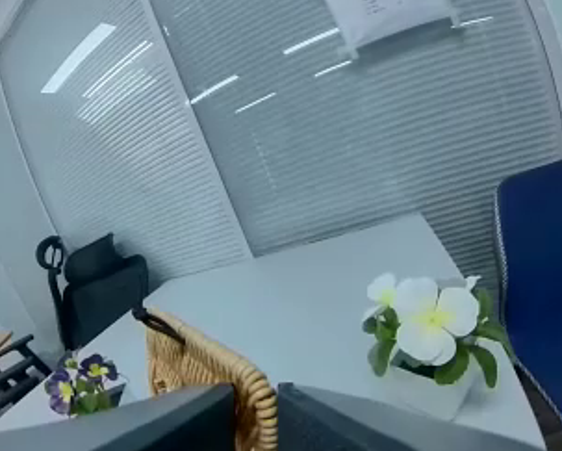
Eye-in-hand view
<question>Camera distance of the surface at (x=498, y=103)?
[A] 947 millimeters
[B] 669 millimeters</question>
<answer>B</answer>
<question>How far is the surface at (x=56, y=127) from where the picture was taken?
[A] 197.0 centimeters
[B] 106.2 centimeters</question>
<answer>B</answer>
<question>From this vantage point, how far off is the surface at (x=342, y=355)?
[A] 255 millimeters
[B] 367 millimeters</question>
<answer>B</answer>
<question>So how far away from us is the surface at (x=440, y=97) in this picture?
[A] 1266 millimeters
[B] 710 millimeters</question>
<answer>B</answer>
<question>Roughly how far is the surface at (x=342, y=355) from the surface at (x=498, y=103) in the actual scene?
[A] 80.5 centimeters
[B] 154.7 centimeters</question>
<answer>A</answer>
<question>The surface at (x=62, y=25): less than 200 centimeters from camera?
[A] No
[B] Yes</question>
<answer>B</answer>
